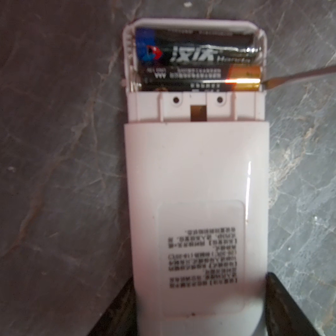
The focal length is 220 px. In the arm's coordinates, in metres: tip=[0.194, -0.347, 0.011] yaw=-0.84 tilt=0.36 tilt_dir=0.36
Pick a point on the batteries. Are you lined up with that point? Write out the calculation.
Batteries: at (195, 63)
Going straight down, the gripper lands at: (198, 289)
Offset right in the picture ≈ 0.000 m
Offset up in the picture ≈ 0.086 m
Picture right, in the arm's axes = (cos(yaw), sin(yaw)) = (cos(-0.84), sin(-0.84)) = (0.667, -0.745)
Picture up, in the arm's axes = (-sin(yaw), cos(yaw)) = (0.745, 0.667)
Move = offset right × picture right + offset up × picture up = 0.000 × (0.667, -0.745) + 0.086 × (0.745, 0.667) = (0.064, 0.057) m
Target = tip + move = (0.194, -0.347) + (0.064, 0.057) = (0.258, -0.290) m
Length of the move = √(0.064² + 0.057²) = 0.086 m
Lined up (within 0.02 m)? 0.086 ≥ 0.02, so no
